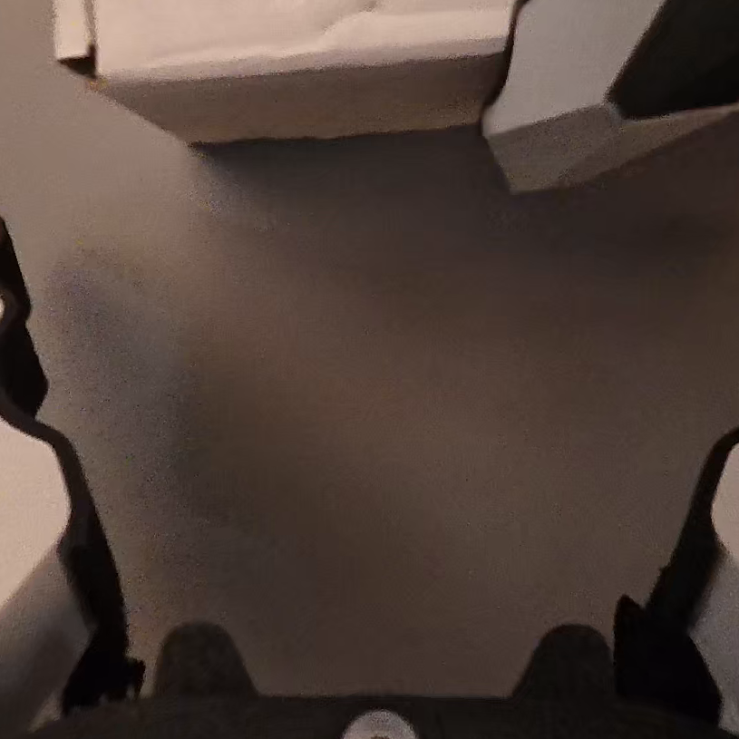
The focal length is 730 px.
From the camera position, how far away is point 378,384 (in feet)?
0.52

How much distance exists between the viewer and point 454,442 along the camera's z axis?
0.16 meters

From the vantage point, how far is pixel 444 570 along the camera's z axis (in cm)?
16.5

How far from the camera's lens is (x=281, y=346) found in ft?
0.52

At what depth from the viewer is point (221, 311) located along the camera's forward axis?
0.16m

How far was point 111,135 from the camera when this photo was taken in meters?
0.15

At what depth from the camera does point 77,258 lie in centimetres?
15.8

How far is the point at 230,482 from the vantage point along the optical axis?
16.4 centimetres
